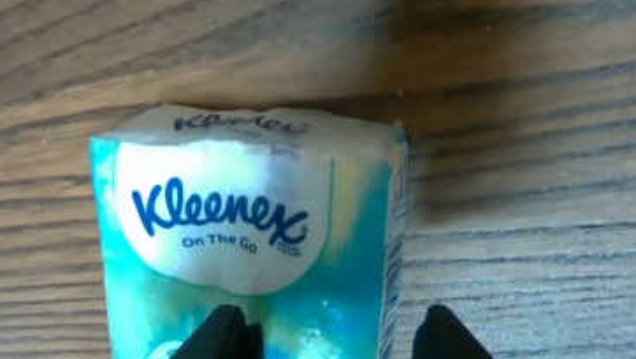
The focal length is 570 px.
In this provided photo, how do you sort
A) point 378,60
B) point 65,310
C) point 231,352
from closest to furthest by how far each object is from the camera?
point 231,352, point 378,60, point 65,310

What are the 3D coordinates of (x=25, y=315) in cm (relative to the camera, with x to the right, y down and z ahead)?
(-7.6, 3.5, 15.1)

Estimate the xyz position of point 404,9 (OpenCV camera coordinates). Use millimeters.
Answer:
(16, -31, 101)

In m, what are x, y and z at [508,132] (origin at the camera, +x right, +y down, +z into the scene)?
(0.035, -0.009, 0.105)

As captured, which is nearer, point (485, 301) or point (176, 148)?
point (176, 148)

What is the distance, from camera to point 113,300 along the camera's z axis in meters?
0.104

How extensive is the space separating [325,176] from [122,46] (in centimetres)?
5.7

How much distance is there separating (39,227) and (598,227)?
124 millimetres

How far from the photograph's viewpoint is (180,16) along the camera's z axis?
11.1 centimetres

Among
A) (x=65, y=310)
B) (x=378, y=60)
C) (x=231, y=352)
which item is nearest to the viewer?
(x=231, y=352)

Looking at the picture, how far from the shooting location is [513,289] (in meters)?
0.116

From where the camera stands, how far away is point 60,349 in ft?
0.501

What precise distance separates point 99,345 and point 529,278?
106 millimetres

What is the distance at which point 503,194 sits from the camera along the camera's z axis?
0.109 m

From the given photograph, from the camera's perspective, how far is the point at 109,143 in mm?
95

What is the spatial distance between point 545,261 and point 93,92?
0.099m

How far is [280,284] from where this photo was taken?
94 millimetres

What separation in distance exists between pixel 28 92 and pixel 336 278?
8.3 cm

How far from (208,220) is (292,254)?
0.015 metres

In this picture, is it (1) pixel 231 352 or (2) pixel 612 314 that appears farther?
(2) pixel 612 314

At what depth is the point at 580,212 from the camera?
0.350ft

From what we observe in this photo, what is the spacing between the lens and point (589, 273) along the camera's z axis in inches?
4.37

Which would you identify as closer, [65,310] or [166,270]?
[166,270]
